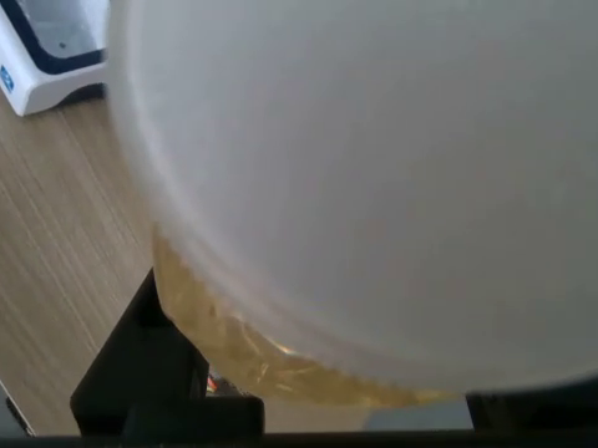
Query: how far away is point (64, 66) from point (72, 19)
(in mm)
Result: Roughly 45 mm.
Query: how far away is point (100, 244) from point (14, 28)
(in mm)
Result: Roughly 171 mm.
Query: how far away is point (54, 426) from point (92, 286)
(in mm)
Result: Roughly 104 mm.
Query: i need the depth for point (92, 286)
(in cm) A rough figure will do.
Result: 33 cm.
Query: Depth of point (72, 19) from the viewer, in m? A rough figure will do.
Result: 0.31 m, roughly.
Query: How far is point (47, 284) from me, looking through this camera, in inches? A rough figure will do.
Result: Roughly 12 in.
